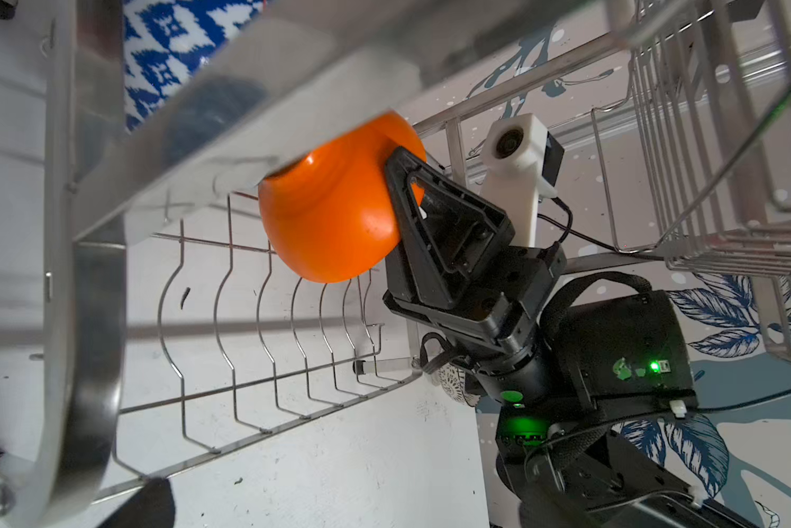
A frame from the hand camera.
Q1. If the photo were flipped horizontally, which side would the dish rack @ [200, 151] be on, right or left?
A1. right

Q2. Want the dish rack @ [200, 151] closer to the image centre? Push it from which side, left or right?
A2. left

